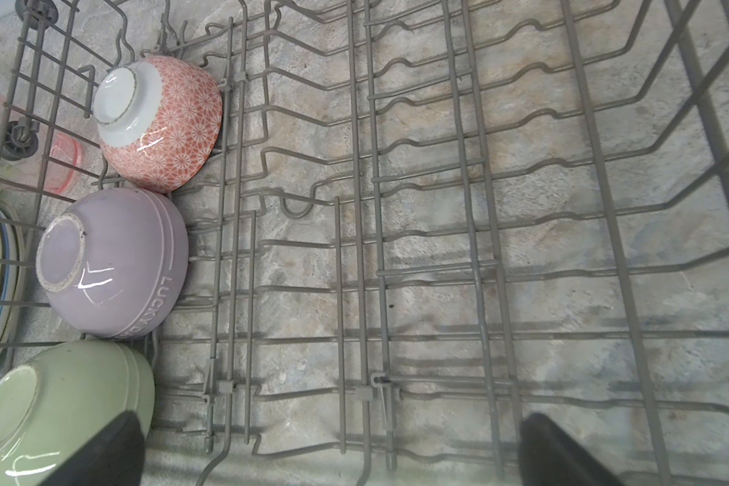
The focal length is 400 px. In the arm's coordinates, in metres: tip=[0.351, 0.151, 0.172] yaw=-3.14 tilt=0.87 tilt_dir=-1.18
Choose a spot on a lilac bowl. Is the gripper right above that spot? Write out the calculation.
Lilac bowl: at (112, 256)
Going straight down, the gripper lands at: (433, 383)
Gap right in the image: about -0.201 m
Gap up in the image: about 0.074 m
Image right, in the arm's axes = (cos(yaw), sin(yaw)) = (cos(-3.14), sin(-3.14)) = (-1.000, -0.002)
Image up, in the arm's axes = (-sin(yaw), cos(yaw)) = (0.002, -1.000)
Move = gap right * image right + gap up * image up = -0.201 * (-1.000, -0.002) + 0.074 * (0.002, -1.000) = (0.201, -0.074) m
Target = tip + move = (0.351, 0.151) + (0.201, -0.074) = (0.552, 0.077) m
Distance to move = sqrt(0.201^2 + (-0.074)^2) = 0.214 m
Lined up (within 0.02 m)? 0.214 >= 0.02, so no
